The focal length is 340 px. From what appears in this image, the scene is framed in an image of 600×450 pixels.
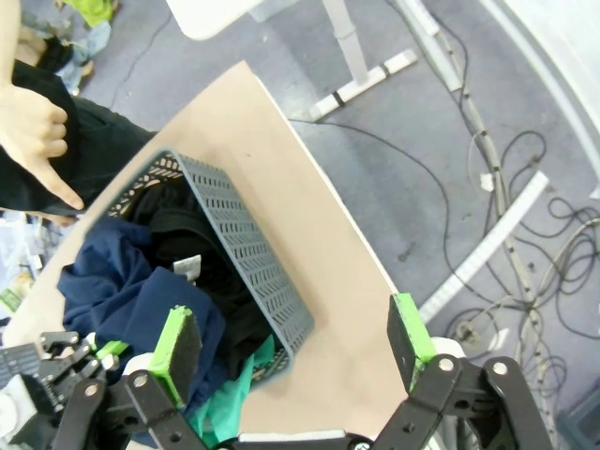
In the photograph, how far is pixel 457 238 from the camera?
1.197m

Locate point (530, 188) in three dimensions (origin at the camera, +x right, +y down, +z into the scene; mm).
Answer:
(883, -169, 1094)

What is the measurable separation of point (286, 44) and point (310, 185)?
1210 mm

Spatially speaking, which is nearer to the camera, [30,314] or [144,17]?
[30,314]

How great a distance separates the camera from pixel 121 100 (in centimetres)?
167.6

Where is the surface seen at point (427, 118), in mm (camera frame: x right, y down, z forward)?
(493, -445, 1214)

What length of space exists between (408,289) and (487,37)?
111.6cm

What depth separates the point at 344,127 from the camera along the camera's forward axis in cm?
131.4

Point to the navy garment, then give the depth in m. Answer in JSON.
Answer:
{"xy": [122, 290], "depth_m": 0.297}

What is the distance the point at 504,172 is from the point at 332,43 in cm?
89.0

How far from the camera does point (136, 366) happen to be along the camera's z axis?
0.332 feet

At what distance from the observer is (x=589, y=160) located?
39.39 inches

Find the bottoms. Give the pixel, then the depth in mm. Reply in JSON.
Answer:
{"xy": [229, 394], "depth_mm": 350}

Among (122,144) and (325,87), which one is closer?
(122,144)

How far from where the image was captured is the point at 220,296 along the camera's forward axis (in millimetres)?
373

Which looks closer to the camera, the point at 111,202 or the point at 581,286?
the point at 111,202

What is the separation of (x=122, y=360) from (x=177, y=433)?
0.272 metres

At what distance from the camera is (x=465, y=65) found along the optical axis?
3.780 ft

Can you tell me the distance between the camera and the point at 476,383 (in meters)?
0.089
